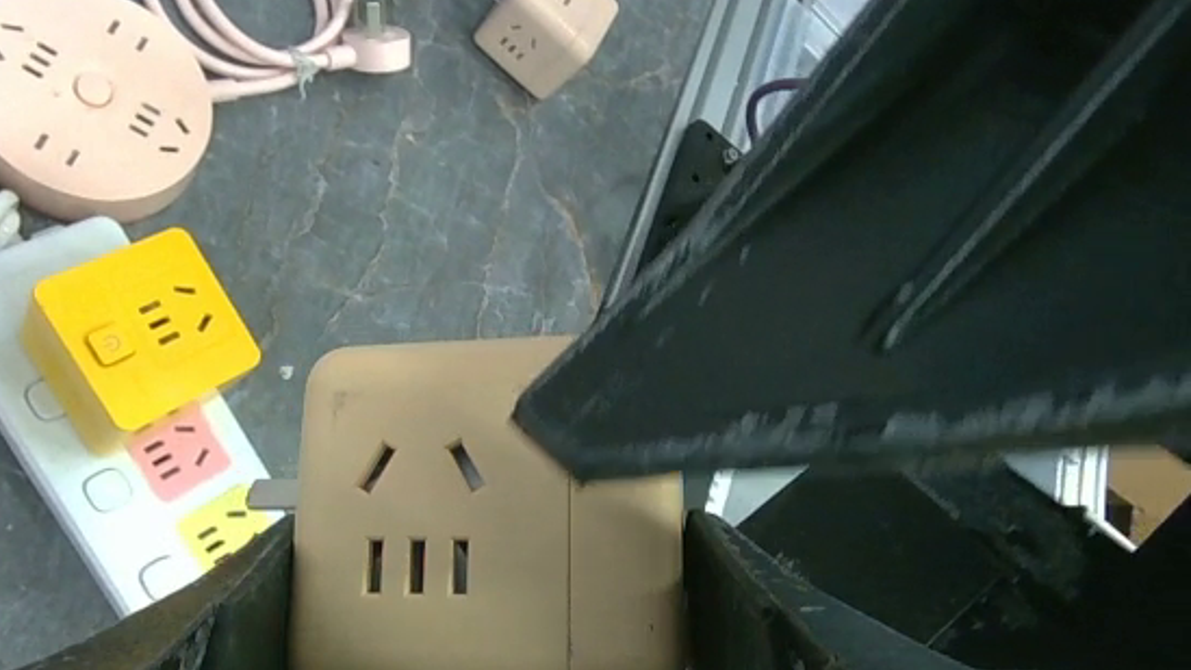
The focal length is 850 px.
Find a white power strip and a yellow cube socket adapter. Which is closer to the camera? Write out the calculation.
White power strip: pixel (146, 521), depth: about 34.0 cm
Yellow cube socket adapter: pixel (133, 335), depth: about 29.5 cm
Comparison: 29.5 < 34.0
Closer to the camera: yellow cube socket adapter
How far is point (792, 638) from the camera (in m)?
0.084
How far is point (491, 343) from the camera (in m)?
0.128
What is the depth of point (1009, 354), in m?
0.079
